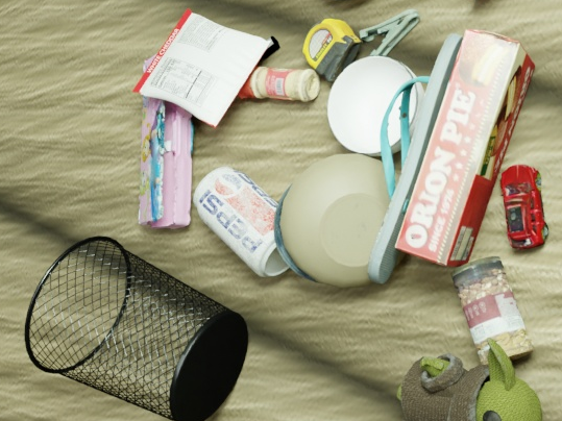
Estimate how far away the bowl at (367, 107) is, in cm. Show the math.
Edges: (375, 55), (375, 156)
True size ≈ 11.4 cm
Apparent size = 156 - 55 = 101 px
Focal length ≈ 960 px
Depth = focal length × true size / apparent size = 960 × 11.4 / 101 = 108.4 cm
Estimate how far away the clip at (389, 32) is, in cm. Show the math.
Edges: (361, 40), (419, 16)
True size ≈ 7.4 cm
Apparent size = √((419 - 361)² + (40 - 16)²) = 63 px
Depth = focal length × true size / apparent size = 960 × 7.4 / 63 = 112.8 cm
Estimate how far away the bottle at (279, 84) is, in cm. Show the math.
Edges: (244, 83), (320, 86)
True size ≈ 9.3 cm
Apparent size = √((320 - 244)² + (86 - 83)²) = 76 px
Depth = focal length × true size / apparent size = 960 × 9.3 / 76 = 117.5 cm
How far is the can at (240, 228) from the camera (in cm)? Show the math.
Edges: (200, 181), (288, 269)
True size ≈ 15.1 cm
Apparent size = √((288 - 200)² + (269 - 181)²) = 124 px
Depth = focal length × true size / apparent size = 960 × 15.1 / 124 = 116.9 cm
